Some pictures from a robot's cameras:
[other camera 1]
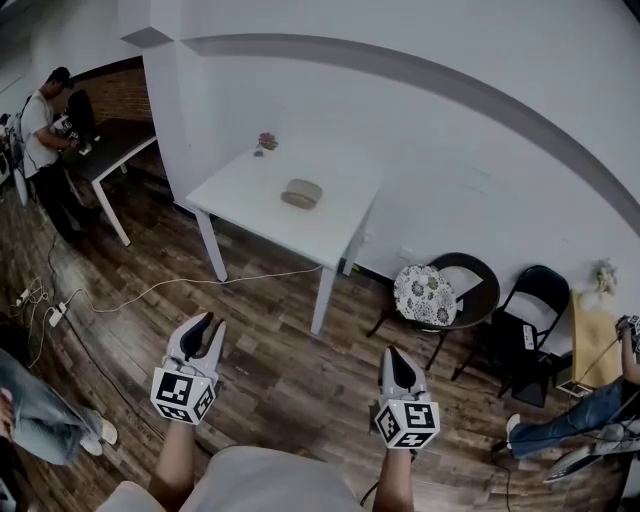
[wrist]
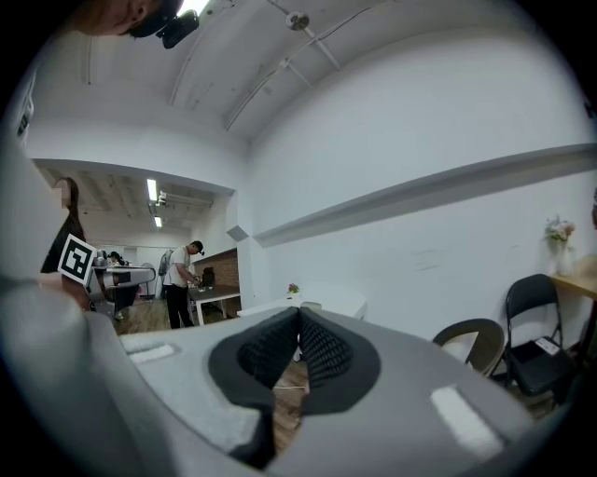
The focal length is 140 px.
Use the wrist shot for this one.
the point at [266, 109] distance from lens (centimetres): 155.0
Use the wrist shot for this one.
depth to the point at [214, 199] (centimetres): 332.3
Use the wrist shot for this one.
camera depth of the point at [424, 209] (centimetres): 73.9
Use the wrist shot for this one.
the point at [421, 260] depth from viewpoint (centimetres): 74.0
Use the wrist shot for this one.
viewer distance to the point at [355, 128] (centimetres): 89.9
